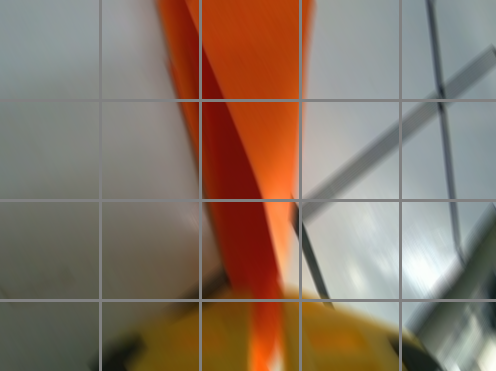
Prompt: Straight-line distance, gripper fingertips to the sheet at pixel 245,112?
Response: Around 0.055 m.

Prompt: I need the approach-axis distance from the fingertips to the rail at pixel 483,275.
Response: Around 0.105 m.

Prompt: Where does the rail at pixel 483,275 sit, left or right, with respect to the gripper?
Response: Right.

